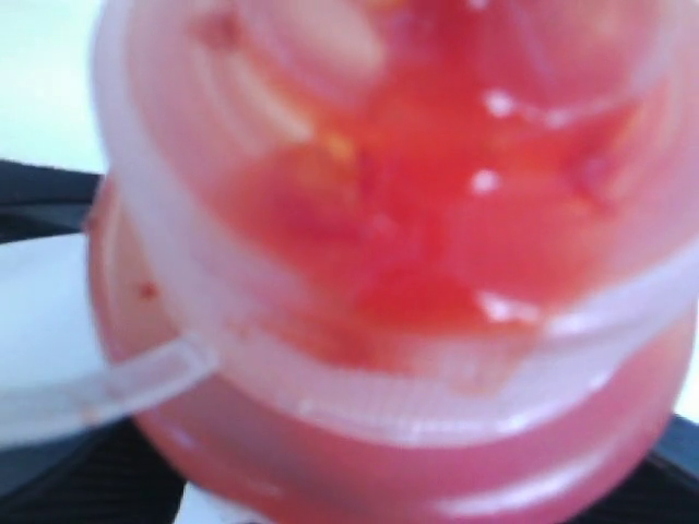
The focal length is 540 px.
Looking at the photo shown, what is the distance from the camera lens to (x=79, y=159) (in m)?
0.24

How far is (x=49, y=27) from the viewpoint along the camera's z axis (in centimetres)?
28.7

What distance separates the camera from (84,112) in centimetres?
25.9

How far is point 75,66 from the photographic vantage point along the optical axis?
0.27 meters

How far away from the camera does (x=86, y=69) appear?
274 millimetres

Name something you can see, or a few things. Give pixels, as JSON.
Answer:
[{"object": "bottle", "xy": [382, 218]}]

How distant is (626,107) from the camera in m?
0.31

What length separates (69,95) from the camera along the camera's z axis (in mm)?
264
